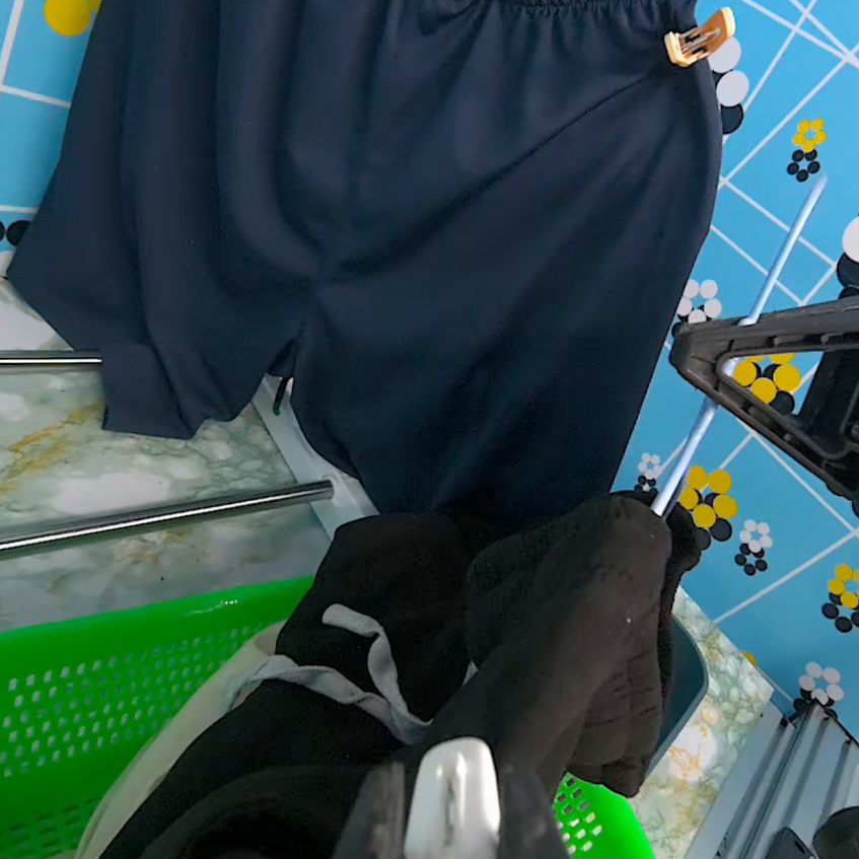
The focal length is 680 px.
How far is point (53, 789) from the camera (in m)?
0.360
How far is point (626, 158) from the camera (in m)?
0.407
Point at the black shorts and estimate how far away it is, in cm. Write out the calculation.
Pixel: (381, 190)
Endpoints: (81, 71), (694, 256)
Apparent span = √((694 - 81)² + (256 - 71)²) = 640 px
Actual span ≈ 45.0 cm
Distance = focal length · actual span / apparent span = 680 · 45.0 / 640 = 47.8 cm
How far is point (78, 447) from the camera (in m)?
0.538
